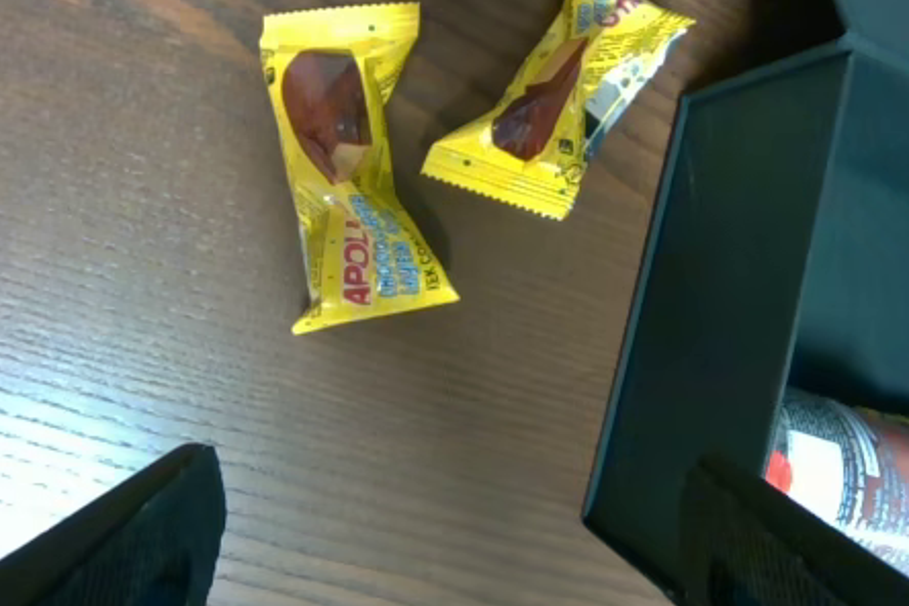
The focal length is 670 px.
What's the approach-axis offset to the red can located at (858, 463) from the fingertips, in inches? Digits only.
3.8
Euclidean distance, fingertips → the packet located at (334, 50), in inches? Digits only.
6.2
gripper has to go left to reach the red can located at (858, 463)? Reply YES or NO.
NO
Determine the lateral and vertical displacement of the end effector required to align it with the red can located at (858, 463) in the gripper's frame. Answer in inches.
right: 5.4 and down: 3.5
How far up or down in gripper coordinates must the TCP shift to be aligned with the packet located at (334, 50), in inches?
up: 1.4
